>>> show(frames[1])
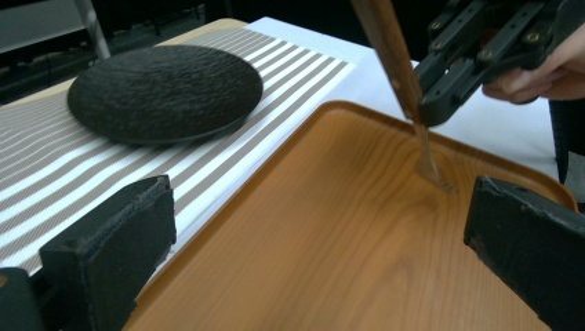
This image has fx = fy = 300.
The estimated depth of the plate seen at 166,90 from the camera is 36 cm.
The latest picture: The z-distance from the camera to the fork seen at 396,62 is 16 cm.
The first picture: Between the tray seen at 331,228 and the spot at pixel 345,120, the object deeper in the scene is the spot at pixel 345,120.
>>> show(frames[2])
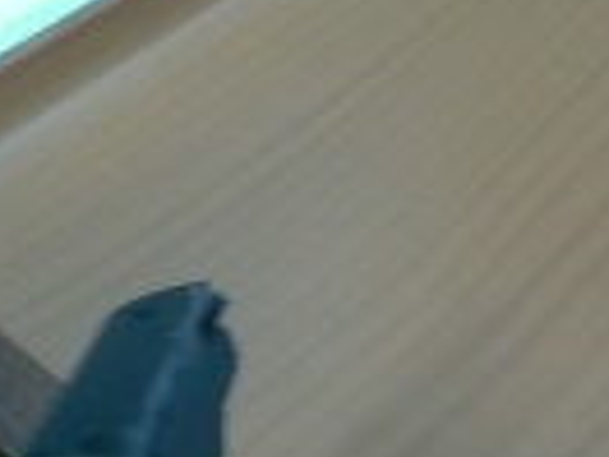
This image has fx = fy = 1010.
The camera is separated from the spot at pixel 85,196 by 18 cm.
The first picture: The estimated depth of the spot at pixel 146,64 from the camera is 39 cm.
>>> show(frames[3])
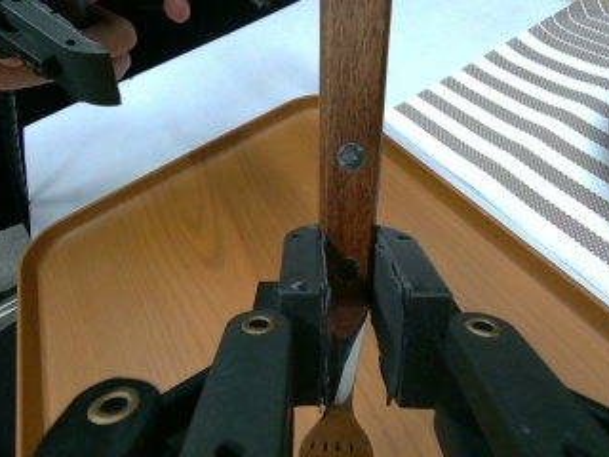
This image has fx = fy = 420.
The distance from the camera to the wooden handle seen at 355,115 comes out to 8 cm.
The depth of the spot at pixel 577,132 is 26 cm.
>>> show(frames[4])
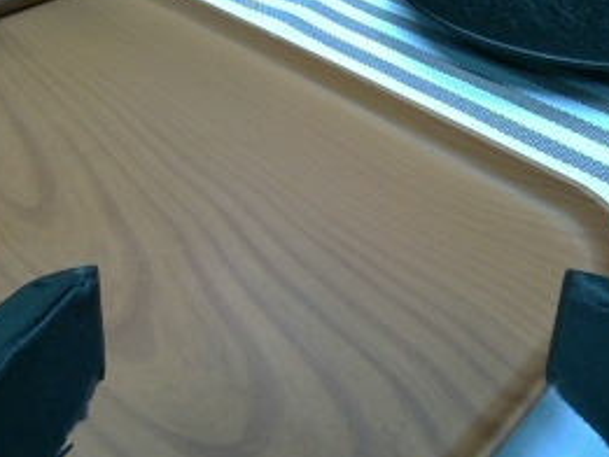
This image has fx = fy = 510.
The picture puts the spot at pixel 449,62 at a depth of 27 cm.
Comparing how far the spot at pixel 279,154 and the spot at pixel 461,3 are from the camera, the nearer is the spot at pixel 279,154.
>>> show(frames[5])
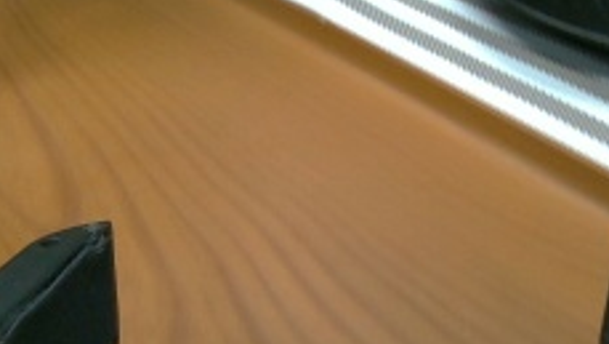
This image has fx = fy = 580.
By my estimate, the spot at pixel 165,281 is 18 cm from the camera.
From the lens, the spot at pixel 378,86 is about 24 cm away.
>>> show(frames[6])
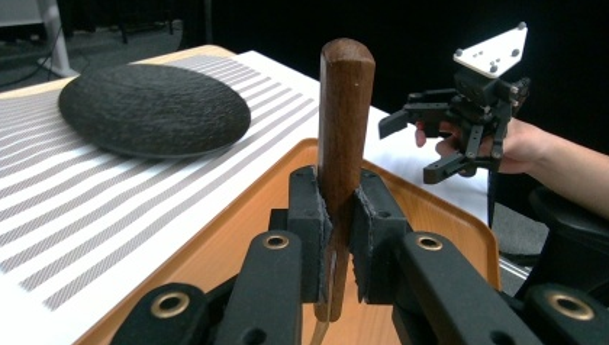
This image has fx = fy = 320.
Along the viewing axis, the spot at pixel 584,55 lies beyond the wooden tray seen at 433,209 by 43 cm.
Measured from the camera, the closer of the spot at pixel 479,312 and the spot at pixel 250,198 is the spot at pixel 479,312.
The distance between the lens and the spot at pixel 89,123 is 32 cm.
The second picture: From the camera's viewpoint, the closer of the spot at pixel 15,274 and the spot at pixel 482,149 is the spot at pixel 15,274.
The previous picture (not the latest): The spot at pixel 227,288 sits 18 cm from the camera.
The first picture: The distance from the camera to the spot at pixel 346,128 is 34 cm.
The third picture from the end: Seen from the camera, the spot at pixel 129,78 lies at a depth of 26 cm.
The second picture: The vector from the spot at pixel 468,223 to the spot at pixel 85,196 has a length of 7 cm.
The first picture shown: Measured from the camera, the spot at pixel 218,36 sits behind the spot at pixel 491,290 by 29 cm.
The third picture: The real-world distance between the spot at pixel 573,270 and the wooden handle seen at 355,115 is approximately 18 cm.
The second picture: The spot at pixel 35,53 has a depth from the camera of 18 cm.
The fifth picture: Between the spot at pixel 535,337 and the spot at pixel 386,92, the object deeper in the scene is the spot at pixel 386,92.
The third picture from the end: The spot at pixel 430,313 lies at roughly 16 cm from the camera.
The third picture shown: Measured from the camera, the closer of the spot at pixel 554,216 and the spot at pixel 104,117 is the spot at pixel 554,216.
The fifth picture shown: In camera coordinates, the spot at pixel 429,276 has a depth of 18 cm.
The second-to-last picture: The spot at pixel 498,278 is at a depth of 17 cm.
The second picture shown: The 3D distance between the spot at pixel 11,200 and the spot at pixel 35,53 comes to 3 cm.
